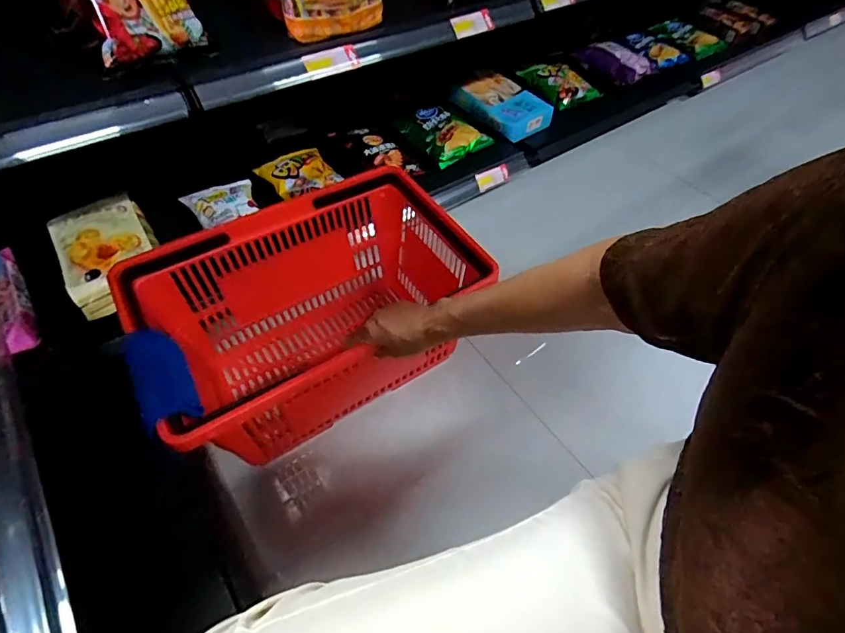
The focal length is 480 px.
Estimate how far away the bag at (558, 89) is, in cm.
133.1
